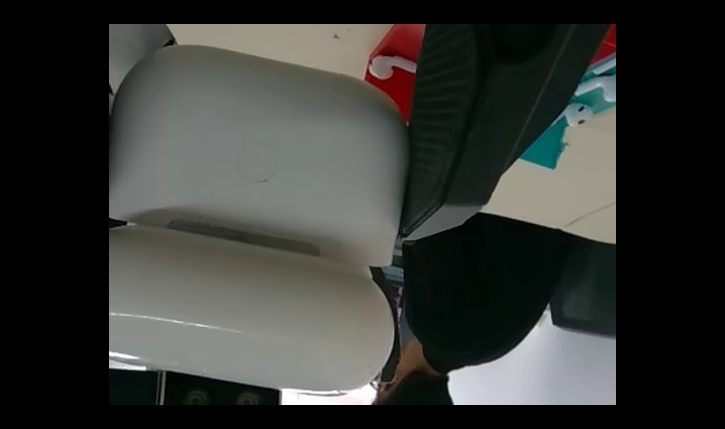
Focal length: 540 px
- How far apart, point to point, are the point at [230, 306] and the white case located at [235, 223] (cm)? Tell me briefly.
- 1.6 centimetres or so.
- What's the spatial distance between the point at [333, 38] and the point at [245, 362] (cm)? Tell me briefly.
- The distance is about 32.7 centimetres.
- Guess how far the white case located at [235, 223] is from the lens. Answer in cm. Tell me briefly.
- Around 8.5 centimetres.
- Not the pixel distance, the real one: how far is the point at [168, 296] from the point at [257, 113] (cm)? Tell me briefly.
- Approximately 3.1 centimetres.
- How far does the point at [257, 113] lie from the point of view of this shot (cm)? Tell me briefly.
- 8.3 centimetres, roughly.
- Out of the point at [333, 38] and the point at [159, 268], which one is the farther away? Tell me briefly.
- That's the point at [333, 38].
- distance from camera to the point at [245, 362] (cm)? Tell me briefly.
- It's about 7.8 centimetres away.
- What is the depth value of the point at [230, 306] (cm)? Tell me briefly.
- Roughly 7.5 centimetres.
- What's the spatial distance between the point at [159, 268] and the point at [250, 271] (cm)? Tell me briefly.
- Straight line: 1.3 centimetres.
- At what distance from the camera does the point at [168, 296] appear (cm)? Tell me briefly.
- Depth: 7.3 centimetres.
